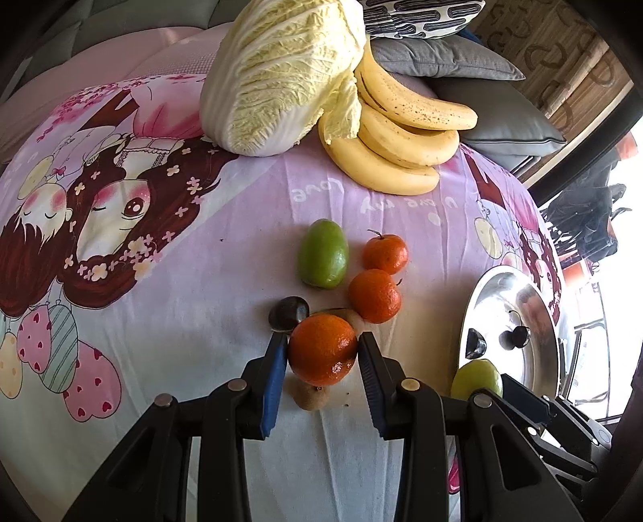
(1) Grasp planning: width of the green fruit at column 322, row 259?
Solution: Roughly 0.034 metres.
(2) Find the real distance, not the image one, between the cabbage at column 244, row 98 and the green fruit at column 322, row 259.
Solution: Roughly 0.130 metres.
